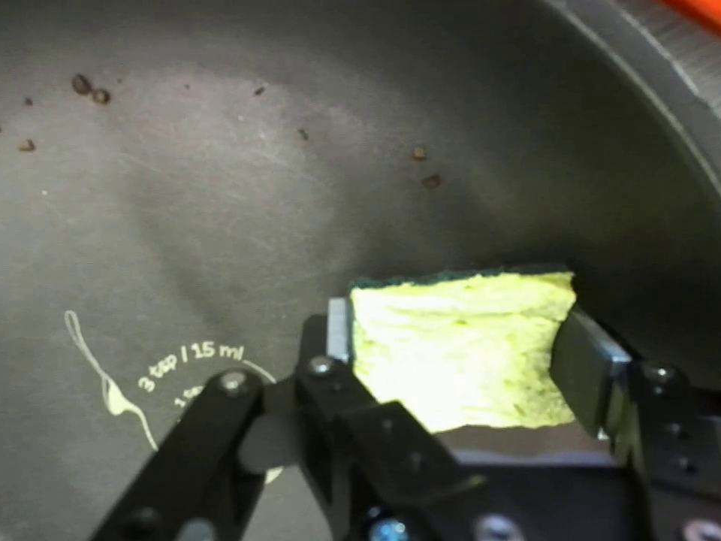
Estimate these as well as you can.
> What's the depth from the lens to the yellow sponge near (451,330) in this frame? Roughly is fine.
Depth: 6 inches.
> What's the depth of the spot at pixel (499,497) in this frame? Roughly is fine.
Depth: 3 inches.
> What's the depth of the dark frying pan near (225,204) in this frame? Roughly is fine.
Depth: 7 inches.
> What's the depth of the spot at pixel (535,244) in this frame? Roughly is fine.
Depth: 7 inches.
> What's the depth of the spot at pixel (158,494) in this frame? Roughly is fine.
Depth: 3 inches.
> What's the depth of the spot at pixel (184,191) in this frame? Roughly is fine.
Depth: 7 inches.
